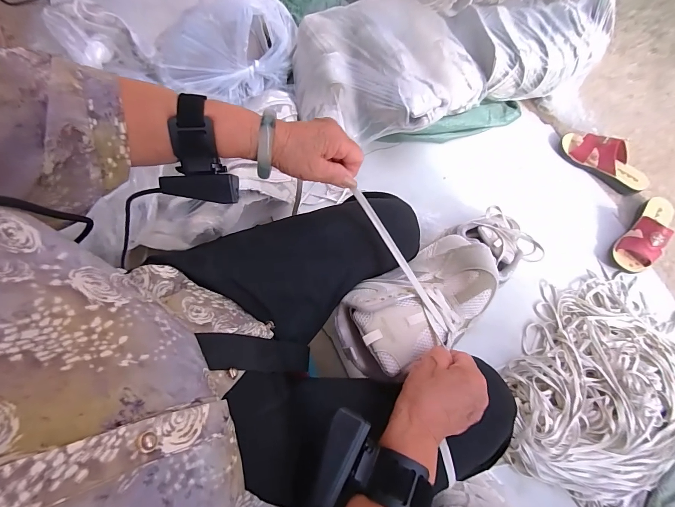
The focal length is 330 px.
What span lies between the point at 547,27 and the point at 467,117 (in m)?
0.268

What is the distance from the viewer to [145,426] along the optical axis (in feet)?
0.567

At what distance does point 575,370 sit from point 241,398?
28.58 inches

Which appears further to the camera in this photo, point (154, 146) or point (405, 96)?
point (405, 96)

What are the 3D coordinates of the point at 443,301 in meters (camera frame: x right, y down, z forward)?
(0.123, 0.056, 0.385)

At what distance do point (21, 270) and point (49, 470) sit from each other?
0.328 feet

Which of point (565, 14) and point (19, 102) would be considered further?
point (565, 14)

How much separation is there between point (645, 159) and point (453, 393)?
1069mm

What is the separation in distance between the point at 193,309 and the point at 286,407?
126 mm

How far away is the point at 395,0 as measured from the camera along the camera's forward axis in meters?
0.796

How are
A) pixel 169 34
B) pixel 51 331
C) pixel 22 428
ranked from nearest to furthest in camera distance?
pixel 22 428 < pixel 51 331 < pixel 169 34

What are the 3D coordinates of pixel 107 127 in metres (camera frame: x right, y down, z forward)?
(-0.181, -0.099, 0.261)

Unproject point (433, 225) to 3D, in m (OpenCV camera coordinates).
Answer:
(0.219, -0.064, 0.761)

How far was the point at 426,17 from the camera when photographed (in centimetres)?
82.6

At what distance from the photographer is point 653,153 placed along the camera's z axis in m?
0.938

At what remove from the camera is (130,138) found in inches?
10.75

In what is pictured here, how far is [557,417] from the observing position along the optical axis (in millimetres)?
652

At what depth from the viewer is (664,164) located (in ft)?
3.016

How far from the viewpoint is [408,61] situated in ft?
2.535

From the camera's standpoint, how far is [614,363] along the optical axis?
0.693m

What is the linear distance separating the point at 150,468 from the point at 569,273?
3.073 ft

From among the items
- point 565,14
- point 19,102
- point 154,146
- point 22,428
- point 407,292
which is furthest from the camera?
point 565,14
